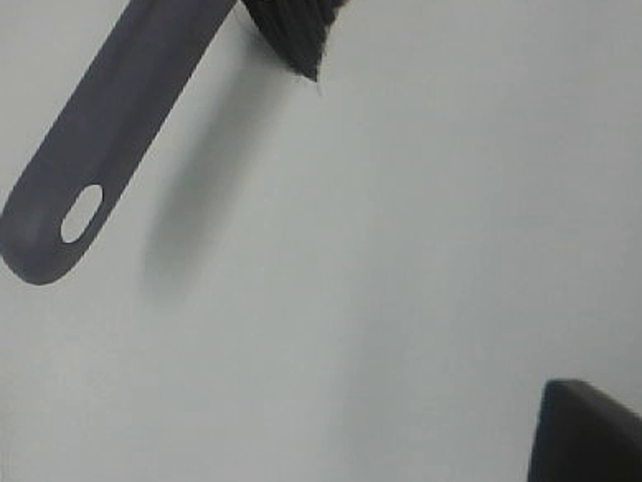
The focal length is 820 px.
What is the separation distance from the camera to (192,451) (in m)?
0.376

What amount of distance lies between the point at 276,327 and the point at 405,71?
5.56 inches

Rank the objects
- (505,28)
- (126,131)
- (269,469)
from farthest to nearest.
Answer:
(505,28), (269,469), (126,131)

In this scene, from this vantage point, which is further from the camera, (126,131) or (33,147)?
(33,147)

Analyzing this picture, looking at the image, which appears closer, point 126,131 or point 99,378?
point 126,131

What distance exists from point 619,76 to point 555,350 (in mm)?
138

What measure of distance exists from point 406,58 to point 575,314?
5.77 inches

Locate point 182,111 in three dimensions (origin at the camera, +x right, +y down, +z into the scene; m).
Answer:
(-0.068, -0.064, 0.401)

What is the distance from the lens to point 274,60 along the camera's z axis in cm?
40.8

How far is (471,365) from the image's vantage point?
15.35 inches

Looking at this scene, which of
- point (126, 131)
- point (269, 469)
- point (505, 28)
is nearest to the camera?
point (126, 131)

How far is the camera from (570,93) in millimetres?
414

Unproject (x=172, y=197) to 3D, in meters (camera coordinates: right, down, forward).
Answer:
(-0.072, -0.021, 0.394)

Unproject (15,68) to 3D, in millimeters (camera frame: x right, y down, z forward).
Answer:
(-151, -85, 400)

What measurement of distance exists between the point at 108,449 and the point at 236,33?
0.209m

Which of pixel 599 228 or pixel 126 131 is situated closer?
pixel 126 131

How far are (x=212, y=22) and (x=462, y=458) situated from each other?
0.223 m

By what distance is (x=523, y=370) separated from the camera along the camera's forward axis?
391 mm

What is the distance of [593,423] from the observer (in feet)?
0.347

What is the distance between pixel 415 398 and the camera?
38.6cm

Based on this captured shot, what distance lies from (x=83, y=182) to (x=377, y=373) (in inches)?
6.90

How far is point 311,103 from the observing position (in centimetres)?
40.6

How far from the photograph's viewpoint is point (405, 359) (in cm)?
38.8
